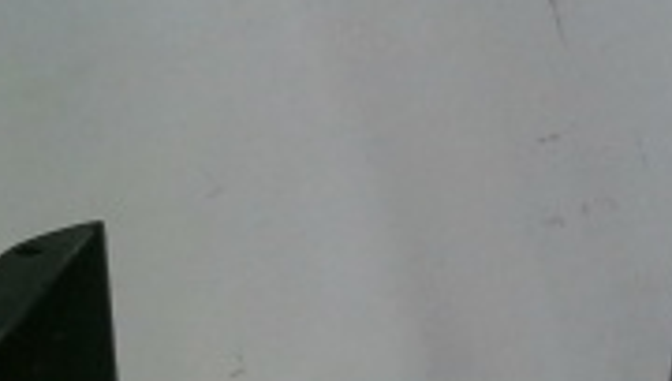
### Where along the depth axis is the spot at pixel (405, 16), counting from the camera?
Around 26.5 centimetres

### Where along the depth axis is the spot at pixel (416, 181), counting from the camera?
Around 26.7 centimetres

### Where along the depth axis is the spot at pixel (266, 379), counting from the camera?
Around 27.0 centimetres

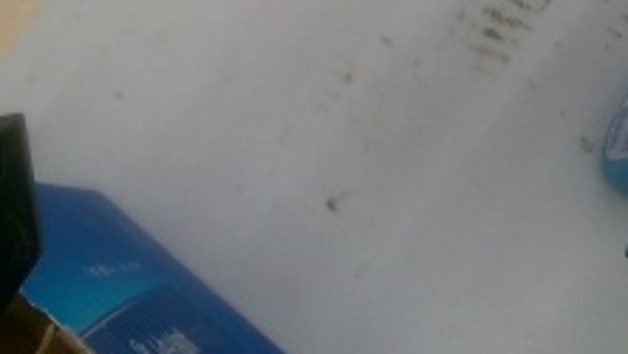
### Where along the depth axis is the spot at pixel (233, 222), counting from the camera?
Around 36.9 centimetres

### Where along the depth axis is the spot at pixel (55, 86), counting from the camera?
Around 39.2 centimetres

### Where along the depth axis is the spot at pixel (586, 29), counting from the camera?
Around 34.6 centimetres

